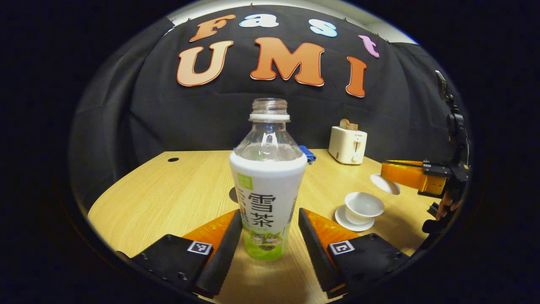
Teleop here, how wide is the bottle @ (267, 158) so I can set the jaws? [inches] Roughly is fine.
Approximately 2 inches
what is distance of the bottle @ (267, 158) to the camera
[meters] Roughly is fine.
Approximately 0.09 meters
